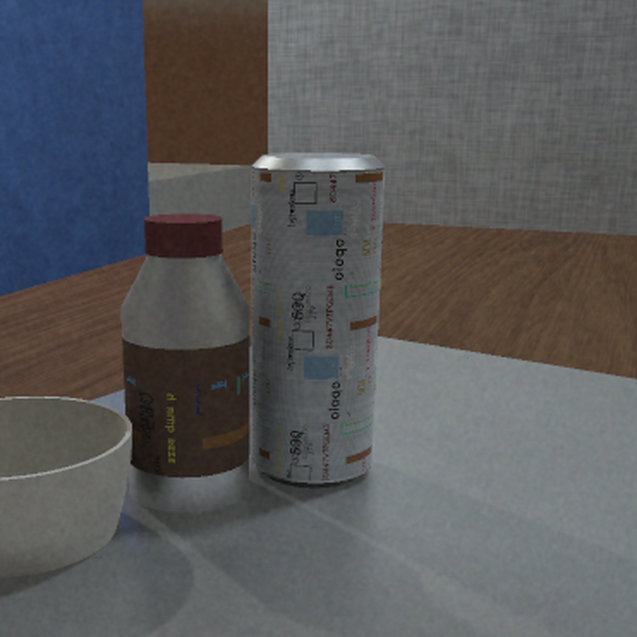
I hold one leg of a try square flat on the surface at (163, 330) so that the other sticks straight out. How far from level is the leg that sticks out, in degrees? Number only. 0
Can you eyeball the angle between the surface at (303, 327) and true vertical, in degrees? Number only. 0
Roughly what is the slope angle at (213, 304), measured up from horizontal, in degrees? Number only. 61
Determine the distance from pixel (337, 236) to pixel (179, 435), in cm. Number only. 10
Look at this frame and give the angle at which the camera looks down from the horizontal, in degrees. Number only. 13
